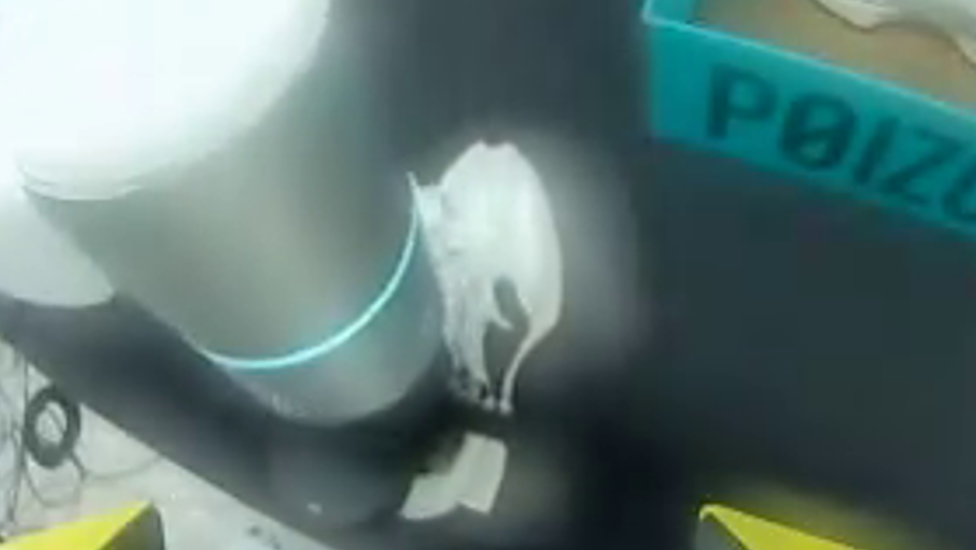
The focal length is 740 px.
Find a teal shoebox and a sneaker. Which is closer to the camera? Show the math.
Teal shoebox: at (876, 117), depth ≈ 41.9 cm
Sneaker: at (488, 215), depth ≈ 54.8 cm
Comparison: 41.9 < 54.8
Answer: teal shoebox
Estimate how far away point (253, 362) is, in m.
0.235
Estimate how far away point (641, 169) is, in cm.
58.1
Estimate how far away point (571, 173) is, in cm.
59.7
